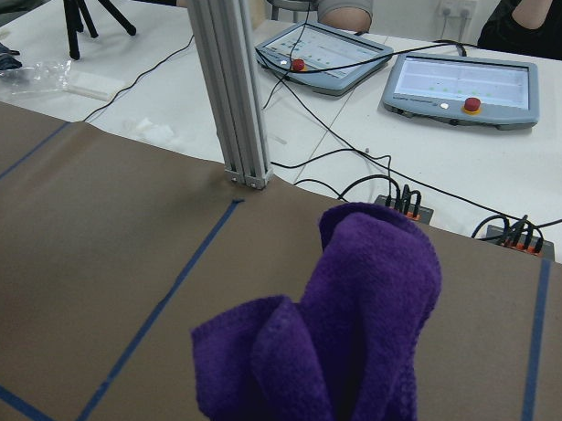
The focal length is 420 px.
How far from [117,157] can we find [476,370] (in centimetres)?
60.0

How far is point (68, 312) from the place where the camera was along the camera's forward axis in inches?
20.24

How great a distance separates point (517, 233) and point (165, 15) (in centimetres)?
119.0

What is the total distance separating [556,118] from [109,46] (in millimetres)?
1138

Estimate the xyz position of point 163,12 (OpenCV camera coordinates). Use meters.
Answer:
(-0.371, -0.625, 1.329)

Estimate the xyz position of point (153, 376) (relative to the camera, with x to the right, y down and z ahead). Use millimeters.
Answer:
(-136, 178, 452)

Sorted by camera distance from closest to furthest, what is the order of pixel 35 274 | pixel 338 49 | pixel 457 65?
pixel 35 274, pixel 457 65, pixel 338 49

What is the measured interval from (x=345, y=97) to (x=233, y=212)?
47.9cm

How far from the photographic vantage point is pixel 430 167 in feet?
2.538

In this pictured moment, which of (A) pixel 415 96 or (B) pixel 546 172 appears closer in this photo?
(B) pixel 546 172

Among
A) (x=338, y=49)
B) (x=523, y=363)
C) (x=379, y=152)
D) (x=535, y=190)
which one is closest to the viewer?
(x=523, y=363)

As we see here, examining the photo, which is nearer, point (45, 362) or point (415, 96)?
point (45, 362)

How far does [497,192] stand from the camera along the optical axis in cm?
71.9

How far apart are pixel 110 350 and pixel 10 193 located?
1.164 feet

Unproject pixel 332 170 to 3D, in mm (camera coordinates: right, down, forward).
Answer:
(96, -76, 792)

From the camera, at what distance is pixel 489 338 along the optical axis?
0.449 m

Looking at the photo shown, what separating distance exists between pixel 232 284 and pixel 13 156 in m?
0.490

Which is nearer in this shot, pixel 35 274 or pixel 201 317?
pixel 201 317

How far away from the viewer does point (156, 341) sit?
479 mm

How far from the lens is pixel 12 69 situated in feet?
3.535

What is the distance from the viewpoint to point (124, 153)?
2.329 ft

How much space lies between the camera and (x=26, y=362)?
1.562 feet

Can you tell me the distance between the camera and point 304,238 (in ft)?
1.831
